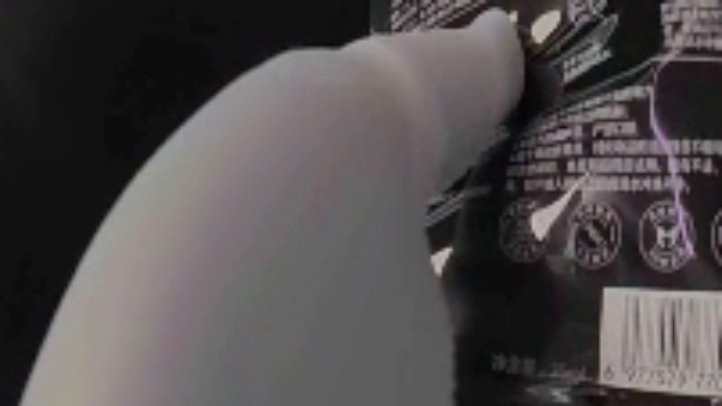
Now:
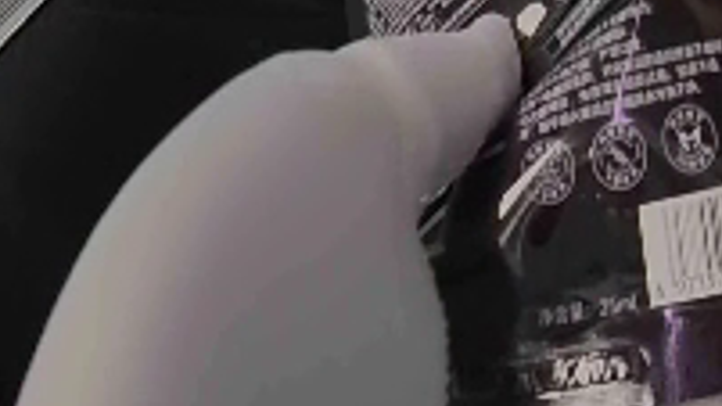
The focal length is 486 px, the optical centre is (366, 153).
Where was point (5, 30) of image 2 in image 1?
out of view
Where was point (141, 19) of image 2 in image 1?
out of view
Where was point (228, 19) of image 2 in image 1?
out of view
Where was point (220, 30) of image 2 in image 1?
out of view
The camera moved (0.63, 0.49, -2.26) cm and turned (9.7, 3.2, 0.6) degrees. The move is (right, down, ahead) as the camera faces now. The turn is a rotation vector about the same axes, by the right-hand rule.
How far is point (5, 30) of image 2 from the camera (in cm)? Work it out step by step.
In image 1: out of view, so can't triangulate
Estimated depth ≈ 117.9 cm
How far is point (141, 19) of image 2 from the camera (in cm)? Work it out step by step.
In image 1: out of view, so can't triangulate
Estimated depth ≈ 116.3 cm
